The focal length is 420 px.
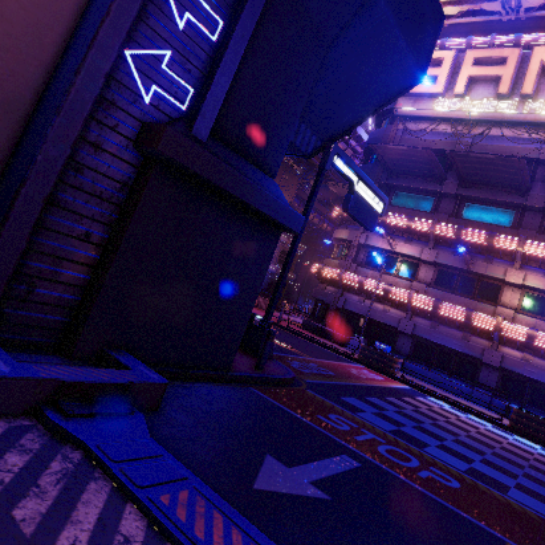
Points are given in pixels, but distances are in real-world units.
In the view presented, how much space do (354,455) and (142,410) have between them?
3.97m

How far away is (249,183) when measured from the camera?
8353 mm

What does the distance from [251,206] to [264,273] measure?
1.96 m

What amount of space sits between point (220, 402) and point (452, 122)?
26.1 m

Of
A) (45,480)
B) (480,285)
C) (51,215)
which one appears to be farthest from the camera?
(480,285)

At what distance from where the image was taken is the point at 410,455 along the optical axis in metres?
9.54

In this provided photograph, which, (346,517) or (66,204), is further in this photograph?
(66,204)

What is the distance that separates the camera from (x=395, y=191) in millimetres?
29724

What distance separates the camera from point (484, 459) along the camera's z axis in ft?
38.9

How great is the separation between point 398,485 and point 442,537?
134 cm

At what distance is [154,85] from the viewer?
688 centimetres

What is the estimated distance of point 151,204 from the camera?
7.14m

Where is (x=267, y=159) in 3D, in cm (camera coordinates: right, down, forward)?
(-11, -265, 957)

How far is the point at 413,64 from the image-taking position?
1321cm

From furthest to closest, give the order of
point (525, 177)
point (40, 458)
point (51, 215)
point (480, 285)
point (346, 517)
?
point (480, 285) → point (525, 177) → point (51, 215) → point (346, 517) → point (40, 458)

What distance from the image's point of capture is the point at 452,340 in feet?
81.9

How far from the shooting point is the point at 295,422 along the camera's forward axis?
8799mm

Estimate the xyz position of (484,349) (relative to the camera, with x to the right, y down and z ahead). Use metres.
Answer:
(11.89, 4.14, 23.94)

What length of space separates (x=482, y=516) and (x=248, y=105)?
865cm

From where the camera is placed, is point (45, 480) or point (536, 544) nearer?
point (45, 480)

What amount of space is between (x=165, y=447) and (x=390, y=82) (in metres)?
12.9

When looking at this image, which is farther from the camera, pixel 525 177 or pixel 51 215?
pixel 525 177

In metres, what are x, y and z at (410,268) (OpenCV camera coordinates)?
(9.20, -0.42, 27.97)
